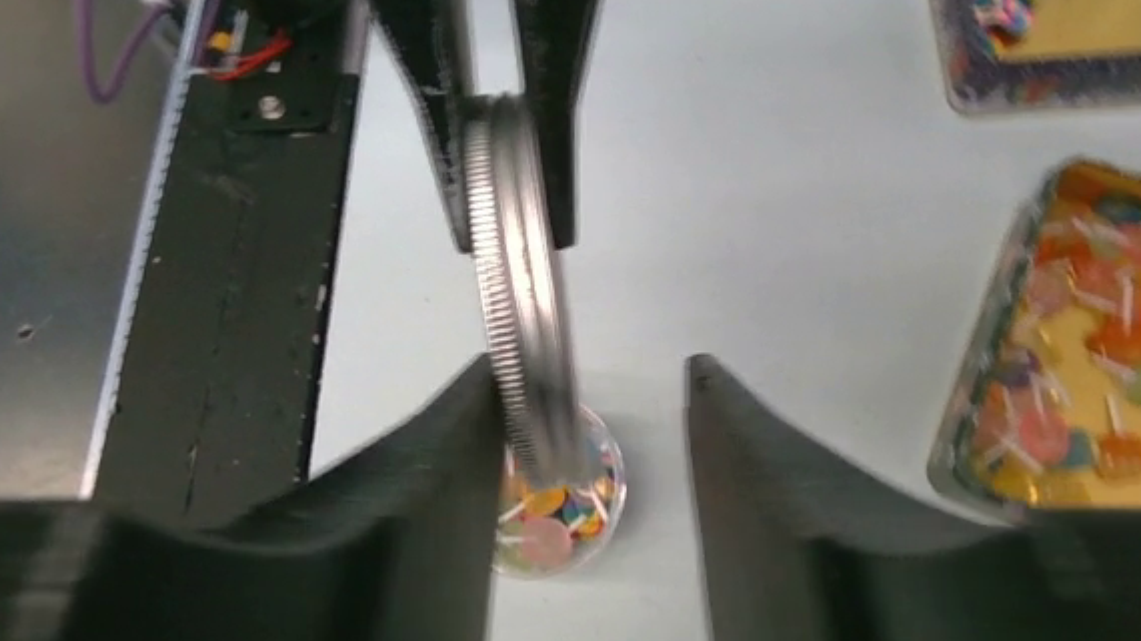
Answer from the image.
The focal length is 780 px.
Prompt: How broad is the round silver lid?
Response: 14 mm

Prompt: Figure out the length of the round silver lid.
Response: 69 mm

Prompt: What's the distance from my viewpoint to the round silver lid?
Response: 129 mm

